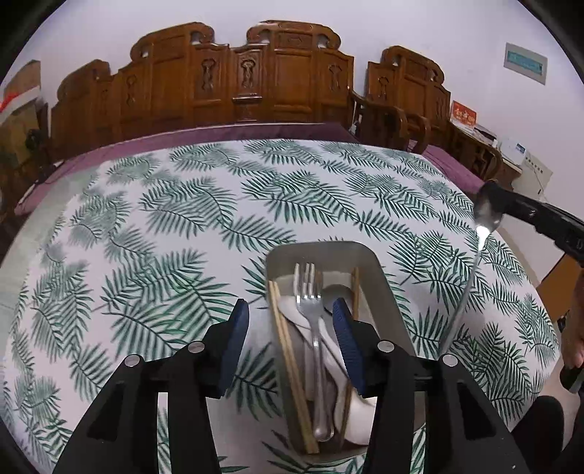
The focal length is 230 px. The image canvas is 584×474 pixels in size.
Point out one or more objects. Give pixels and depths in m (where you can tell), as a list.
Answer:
- spoon (487, 212)
- steel tray (383, 292): 0.221 m
- fork (310, 310): 0.236 m

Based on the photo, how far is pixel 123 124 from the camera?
2.971ft

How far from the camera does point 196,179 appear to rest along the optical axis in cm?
42.2

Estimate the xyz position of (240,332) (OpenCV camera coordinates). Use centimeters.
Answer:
(-2.4, 4.0, 9.9)

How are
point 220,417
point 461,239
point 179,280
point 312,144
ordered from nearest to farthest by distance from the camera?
point 220,417 < point 179,280 < point 461,239 < point 312,144

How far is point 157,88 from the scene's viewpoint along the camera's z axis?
0.85 metres

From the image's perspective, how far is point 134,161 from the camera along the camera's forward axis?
1.610 feet

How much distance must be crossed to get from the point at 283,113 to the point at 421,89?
3.187ft

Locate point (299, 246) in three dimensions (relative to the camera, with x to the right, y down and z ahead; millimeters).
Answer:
(8, -1, 242)

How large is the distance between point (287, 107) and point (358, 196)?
3.118 feet

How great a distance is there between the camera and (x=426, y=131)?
2.272 ft

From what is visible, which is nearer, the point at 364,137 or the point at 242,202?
the point at 242,202

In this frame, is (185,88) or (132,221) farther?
(185,88)

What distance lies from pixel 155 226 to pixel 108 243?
0.10 metres

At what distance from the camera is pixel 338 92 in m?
1.05

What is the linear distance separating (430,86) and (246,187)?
156.4cm

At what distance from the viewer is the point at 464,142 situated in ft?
3.48

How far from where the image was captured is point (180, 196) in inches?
14.90
